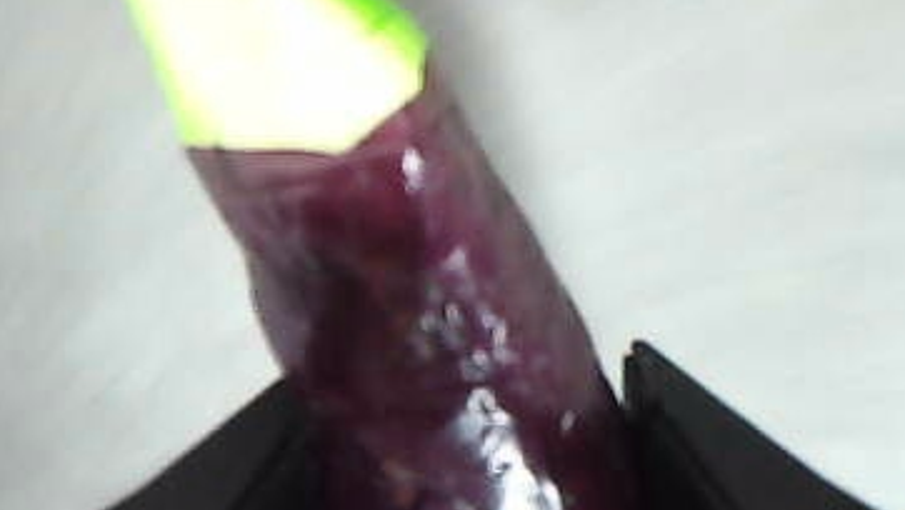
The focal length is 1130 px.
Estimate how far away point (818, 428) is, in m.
0.257
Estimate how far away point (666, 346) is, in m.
0.245
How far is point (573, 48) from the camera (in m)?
0.223
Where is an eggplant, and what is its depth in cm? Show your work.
Pixel: (418, 313)
Edges: (269, 340), (534, 236)
Span in the image = √((534 - 269)² + (340 - 236)²) = 285 px
Physical span ≈ 2.6 cm
Depth = focal length · physical span / span in the image = 1130 · 2.6 / 285 = 10.3 cm
